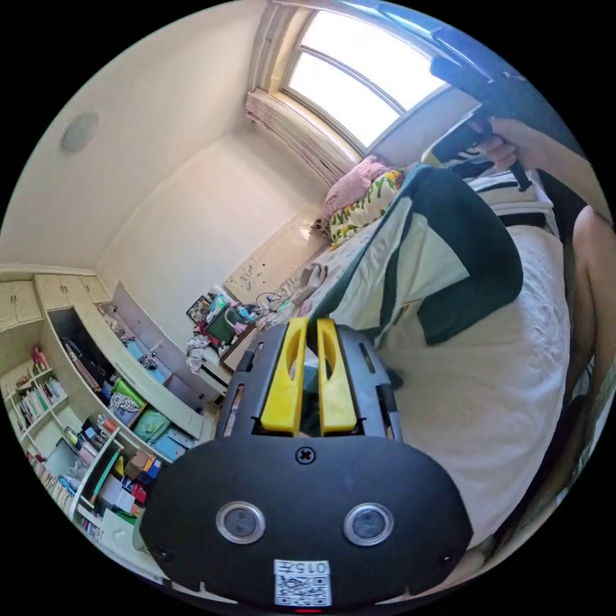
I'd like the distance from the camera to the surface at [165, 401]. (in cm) 140.3 cm.
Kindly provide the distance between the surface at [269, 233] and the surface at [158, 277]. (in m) 1.561 m.
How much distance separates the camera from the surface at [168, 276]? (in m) 1.811 m.
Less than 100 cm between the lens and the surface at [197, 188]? No.
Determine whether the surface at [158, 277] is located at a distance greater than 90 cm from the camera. Yes.
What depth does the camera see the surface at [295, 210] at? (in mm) 2182 mm.
